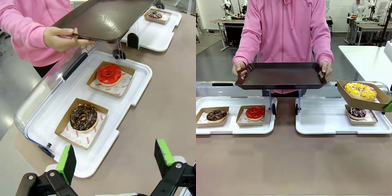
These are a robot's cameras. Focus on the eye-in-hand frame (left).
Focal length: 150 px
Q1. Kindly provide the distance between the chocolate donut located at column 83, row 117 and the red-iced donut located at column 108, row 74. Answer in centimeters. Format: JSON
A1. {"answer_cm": 19.1}

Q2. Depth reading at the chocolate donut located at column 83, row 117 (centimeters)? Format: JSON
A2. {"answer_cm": 46.4}

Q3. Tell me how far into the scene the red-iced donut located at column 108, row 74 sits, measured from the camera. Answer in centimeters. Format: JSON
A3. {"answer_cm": 54.2}

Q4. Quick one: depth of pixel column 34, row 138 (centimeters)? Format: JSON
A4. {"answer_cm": 47.5}

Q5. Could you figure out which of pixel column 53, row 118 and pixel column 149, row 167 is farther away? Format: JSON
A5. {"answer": "pixel column 53, row 118"}

